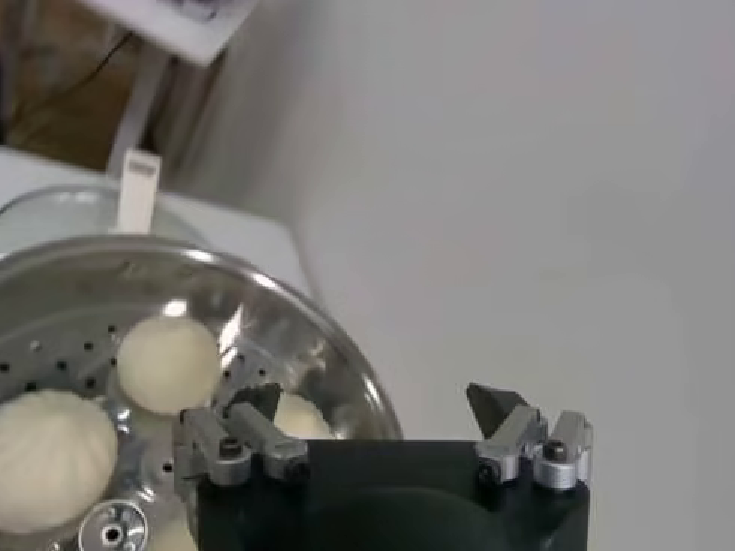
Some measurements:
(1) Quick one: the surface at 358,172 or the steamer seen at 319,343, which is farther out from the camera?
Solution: the surface at 358,172
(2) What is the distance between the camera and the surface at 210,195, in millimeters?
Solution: 1359 mm
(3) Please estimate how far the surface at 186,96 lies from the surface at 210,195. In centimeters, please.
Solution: 35.1 cm
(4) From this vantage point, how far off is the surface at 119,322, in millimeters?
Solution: 385 mm
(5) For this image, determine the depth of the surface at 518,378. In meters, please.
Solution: 0.521 m
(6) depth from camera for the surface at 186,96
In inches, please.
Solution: 57.9 in
